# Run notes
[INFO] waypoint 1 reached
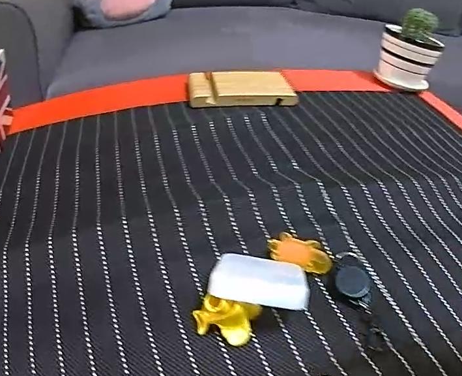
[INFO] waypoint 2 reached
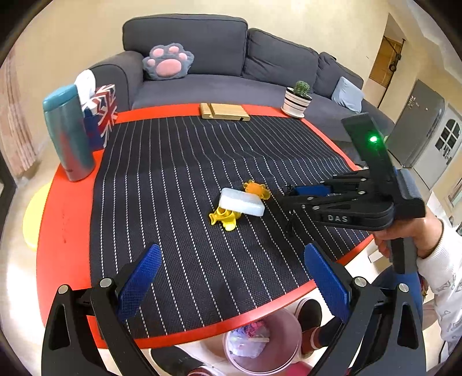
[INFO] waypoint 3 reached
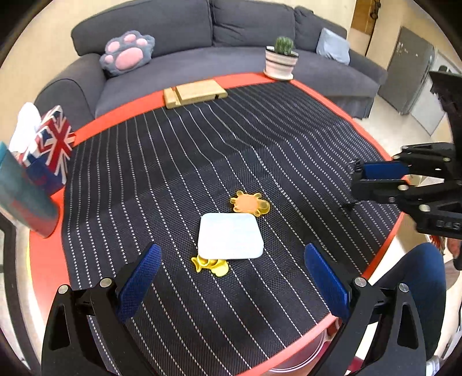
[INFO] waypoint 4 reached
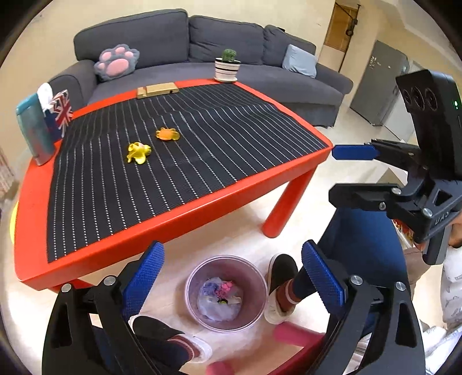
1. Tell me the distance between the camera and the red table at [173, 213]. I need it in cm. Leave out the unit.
20.6
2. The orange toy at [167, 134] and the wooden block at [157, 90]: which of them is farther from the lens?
wooden block
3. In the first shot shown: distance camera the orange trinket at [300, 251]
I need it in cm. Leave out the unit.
27.1
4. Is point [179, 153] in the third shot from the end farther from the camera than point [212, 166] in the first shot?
no
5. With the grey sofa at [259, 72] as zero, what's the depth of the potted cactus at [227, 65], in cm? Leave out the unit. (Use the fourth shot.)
-42.0
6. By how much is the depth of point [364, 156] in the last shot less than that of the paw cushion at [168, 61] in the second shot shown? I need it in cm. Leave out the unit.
52.3
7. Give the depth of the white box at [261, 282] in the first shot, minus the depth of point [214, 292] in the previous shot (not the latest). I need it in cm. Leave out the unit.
6.9
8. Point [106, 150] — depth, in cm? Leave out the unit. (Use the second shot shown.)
27.7
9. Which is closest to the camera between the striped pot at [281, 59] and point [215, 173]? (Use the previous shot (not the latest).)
point [215, 173]
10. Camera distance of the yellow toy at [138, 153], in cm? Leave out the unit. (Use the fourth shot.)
24.0
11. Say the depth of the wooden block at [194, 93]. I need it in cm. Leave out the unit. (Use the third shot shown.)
31.5
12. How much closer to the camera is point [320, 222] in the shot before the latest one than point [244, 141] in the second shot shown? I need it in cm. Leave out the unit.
17.7
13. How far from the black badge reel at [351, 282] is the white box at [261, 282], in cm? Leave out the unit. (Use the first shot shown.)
7.1
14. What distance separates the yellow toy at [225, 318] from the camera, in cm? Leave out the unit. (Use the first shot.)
22.2
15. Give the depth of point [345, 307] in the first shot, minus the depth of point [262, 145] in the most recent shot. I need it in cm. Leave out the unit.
-7.9
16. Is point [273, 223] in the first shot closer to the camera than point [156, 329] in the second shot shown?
no
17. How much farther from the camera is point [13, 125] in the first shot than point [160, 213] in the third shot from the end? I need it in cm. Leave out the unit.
22.7
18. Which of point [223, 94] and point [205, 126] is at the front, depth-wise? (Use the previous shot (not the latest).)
point [205, 126]
